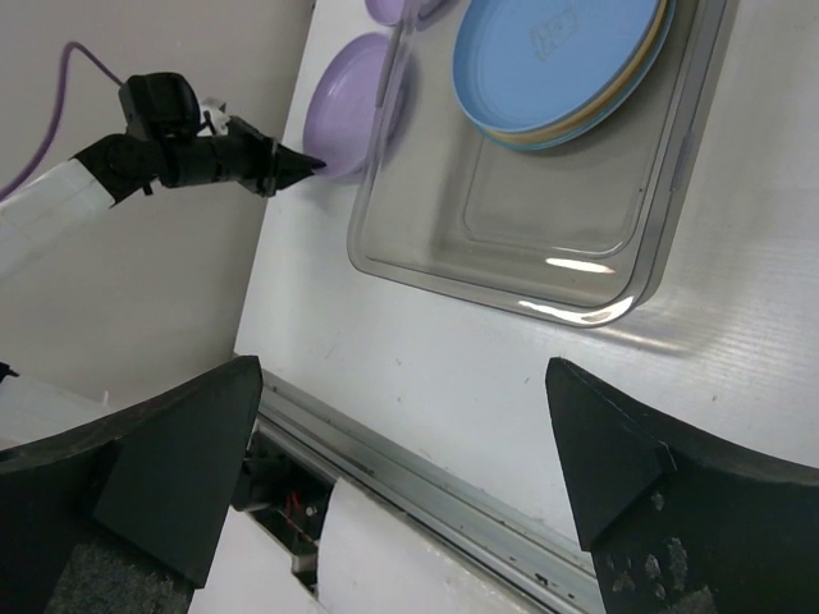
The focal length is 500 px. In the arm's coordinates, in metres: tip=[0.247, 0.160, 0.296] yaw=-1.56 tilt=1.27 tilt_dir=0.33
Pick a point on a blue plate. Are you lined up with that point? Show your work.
Blue plate: pixel (532, 60)
Where the gripper would land if lowered vertically: (702, 408)
Offset right in the image: about -0.086 m
Offset up in the image: about 0.306 m
Image right, in the arm's axes = (cos(yaw), sin(yaw)) = (cos(-1.56), sin(-1.56)) = (0.011, -1.000)
Image up, in the arm's axes = (-sin(yaw), cos(yaw)) = (1.000, 0.011)
Move = offset right * image right + offset up * image up = -0.086 * (0.011, -1.000) + 0.306 * (1.000, 0.011) = (0.305, 0.089) m
New position = tip + move = (0.247, 0.160) + (0.305, 0.089) = (0.552, 0.249) m
Distance to move = sqrt(0.305^2 + 0.089^2) = 0.318 m
Lined up (within 0.02 m)? 0.318 >= 0.02, so no
